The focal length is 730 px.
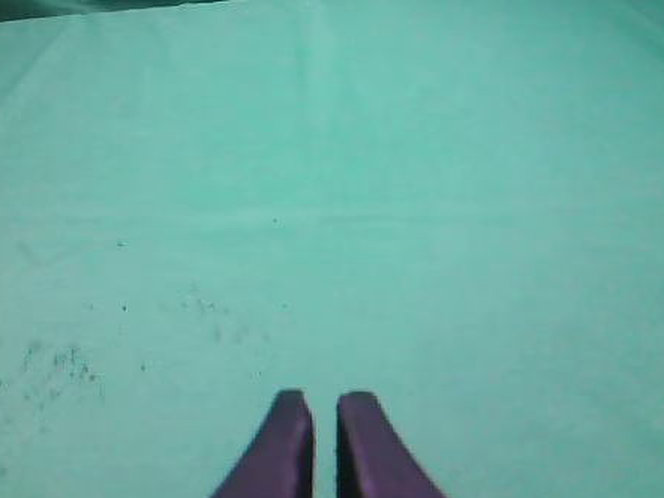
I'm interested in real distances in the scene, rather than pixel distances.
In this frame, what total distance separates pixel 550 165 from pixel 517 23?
195 millimetres

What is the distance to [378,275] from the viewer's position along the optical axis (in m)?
0.355

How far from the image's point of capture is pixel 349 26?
1.942 ft

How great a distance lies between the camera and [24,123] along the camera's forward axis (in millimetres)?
528

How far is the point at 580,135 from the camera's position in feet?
1.403

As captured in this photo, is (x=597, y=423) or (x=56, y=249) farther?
(x=56, y=249)

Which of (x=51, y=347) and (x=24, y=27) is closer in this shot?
(x=51, y=347)

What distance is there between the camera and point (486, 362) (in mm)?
306

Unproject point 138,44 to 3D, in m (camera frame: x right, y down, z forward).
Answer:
(-0.164, -0.173, 0.618)

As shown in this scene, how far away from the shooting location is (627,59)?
19.30 inches

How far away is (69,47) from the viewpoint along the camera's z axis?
24.84 inches

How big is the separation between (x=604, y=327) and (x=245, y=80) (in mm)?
331

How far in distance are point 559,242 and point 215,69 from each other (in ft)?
1.035

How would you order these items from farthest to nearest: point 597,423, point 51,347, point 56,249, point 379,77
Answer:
point 379,77 → point 56,249 → point 51,347 → point 597,423

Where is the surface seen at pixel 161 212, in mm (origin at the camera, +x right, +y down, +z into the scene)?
(-98, -21, 419)

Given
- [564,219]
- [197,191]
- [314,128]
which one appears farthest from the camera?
[314,128]

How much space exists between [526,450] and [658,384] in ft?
0.199

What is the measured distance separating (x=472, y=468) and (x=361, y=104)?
0.285 metres

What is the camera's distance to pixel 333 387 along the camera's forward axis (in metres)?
0.305

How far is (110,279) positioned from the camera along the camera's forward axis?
1.237 ft

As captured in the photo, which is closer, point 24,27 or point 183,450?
point 183,450

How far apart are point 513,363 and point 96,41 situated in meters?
0.489

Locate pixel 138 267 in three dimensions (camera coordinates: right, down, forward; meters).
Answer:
(-0.100, 0.010, 0.382)
